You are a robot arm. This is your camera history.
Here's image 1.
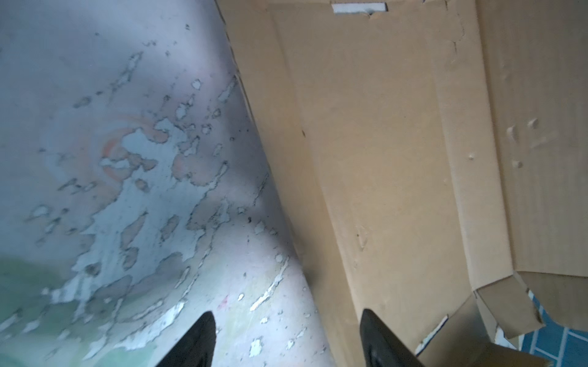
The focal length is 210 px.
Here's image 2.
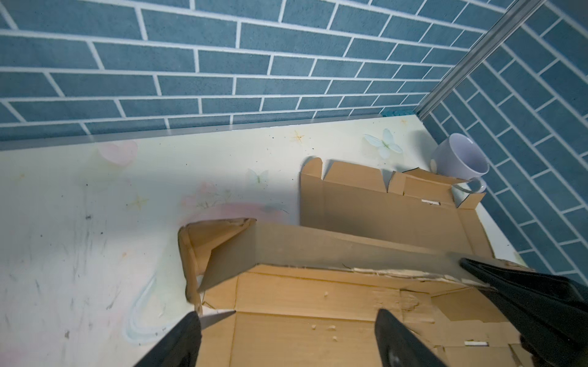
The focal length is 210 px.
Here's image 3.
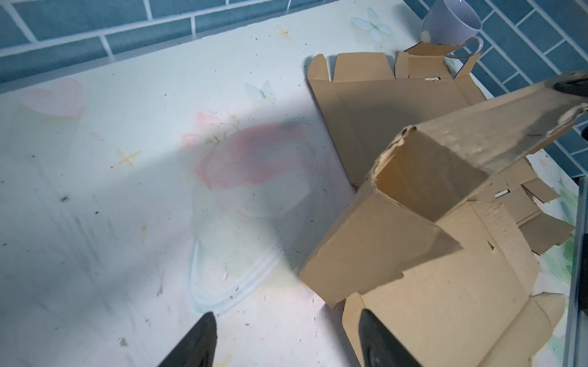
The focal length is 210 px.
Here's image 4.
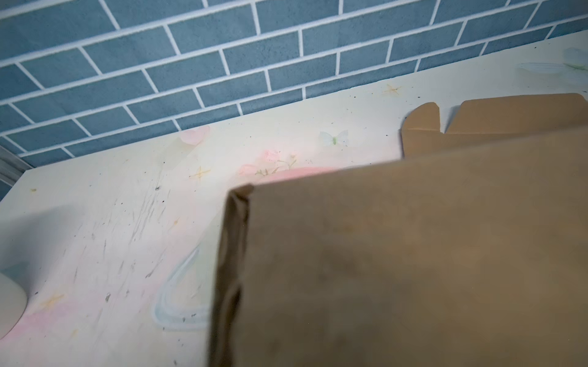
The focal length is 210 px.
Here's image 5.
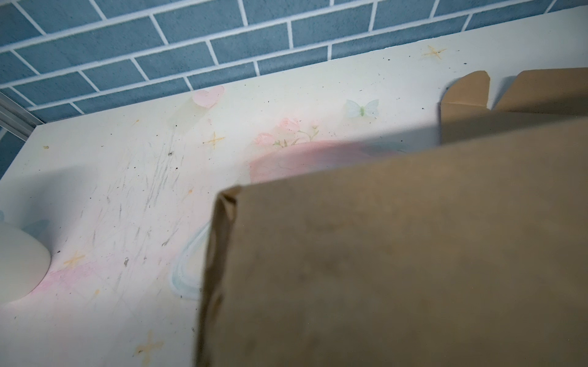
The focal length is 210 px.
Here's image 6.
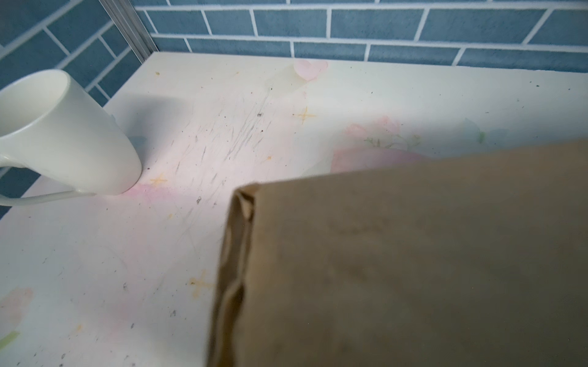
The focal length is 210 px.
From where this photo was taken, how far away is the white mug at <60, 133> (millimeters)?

171 millimetres

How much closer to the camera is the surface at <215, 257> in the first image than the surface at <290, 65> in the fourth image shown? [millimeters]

232 millimetres

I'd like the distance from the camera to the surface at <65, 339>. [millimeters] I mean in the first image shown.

93 millimetres

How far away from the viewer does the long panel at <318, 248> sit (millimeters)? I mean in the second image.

159 millimetres

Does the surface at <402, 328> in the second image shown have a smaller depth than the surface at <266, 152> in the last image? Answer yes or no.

yes

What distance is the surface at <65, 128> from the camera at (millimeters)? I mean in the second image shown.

340 millimetres

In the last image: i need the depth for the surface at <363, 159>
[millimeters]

226 millimetres

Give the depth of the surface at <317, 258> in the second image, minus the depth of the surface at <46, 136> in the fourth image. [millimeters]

-222 millimetres

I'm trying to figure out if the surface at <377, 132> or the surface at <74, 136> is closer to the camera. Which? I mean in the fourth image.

the surface at <377, 132>

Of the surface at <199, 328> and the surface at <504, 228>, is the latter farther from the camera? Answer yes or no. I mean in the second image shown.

yes

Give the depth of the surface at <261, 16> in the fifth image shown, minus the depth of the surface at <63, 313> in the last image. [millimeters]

105 millimetres

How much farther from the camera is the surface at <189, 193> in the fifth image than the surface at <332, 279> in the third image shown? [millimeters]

56 millimetres

